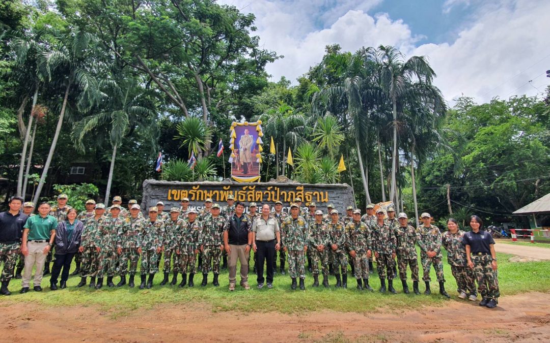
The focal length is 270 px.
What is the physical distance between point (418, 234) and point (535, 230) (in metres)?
17.4

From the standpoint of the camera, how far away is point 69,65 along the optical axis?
1388cm

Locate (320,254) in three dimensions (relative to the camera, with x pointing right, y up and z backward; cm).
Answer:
(93, -170, -550)

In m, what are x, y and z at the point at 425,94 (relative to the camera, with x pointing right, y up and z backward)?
(8.15, 4.18, -14.61)

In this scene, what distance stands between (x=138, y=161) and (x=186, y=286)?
15670 millimetres

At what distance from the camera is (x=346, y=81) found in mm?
14125

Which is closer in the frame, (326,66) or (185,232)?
(185,232)

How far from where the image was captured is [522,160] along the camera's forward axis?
2028 cm

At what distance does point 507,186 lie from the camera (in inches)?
822

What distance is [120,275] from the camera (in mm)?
5250

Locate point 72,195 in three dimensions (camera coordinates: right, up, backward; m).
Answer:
(-9.57, -1.13, -12.79)

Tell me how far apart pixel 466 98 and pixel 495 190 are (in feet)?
32.9

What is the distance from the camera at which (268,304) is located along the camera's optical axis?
169 inches

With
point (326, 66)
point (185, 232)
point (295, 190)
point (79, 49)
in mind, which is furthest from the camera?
point (326, 66)

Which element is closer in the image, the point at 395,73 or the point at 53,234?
the point at 53,234

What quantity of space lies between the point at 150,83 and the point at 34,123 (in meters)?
7.74

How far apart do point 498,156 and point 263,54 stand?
2055 centimetres

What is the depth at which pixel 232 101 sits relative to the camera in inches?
865

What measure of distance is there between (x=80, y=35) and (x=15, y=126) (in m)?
6.58

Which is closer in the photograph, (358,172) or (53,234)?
(53,234)

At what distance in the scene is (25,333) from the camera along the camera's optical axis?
3428 millimetres

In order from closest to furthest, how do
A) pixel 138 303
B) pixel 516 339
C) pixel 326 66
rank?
pixel 516 339 → pixel 138 303 → pixel 326 66

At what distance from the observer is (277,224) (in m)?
5.27
